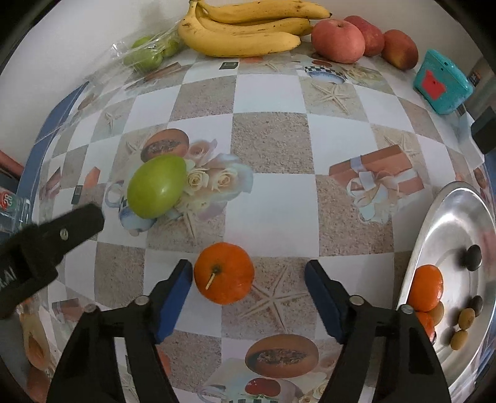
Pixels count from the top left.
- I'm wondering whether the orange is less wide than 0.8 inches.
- Nope.
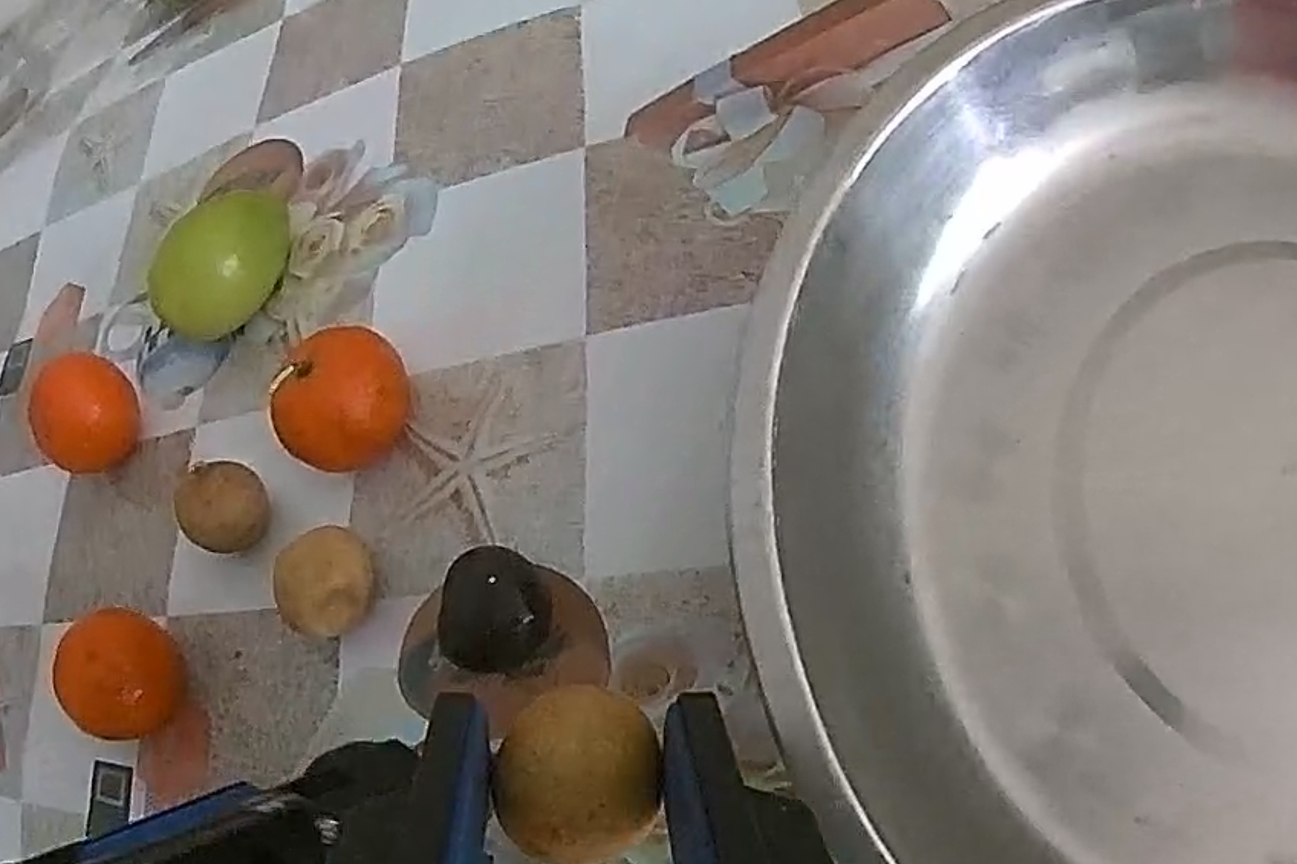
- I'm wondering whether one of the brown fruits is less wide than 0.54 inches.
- Nope.
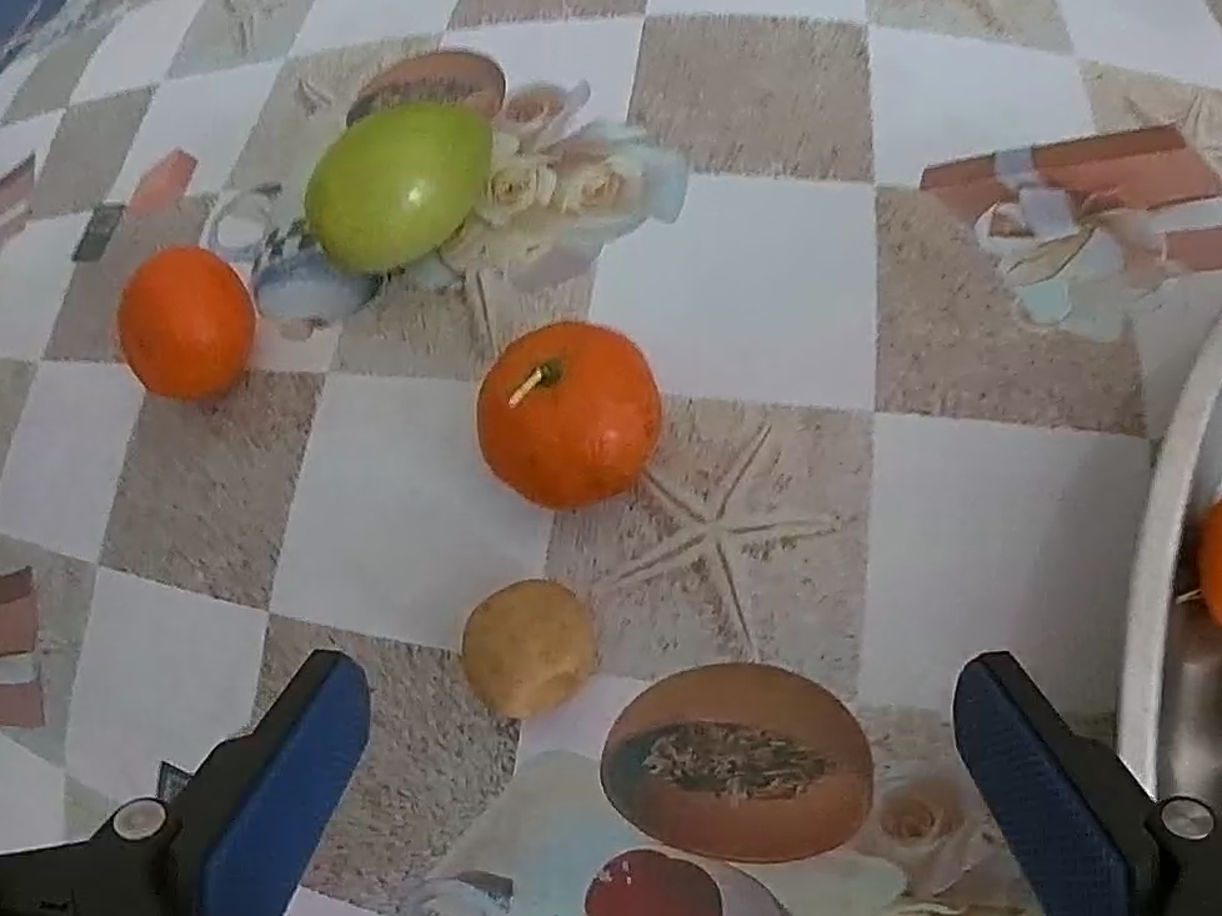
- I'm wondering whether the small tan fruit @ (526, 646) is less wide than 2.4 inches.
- Yep.
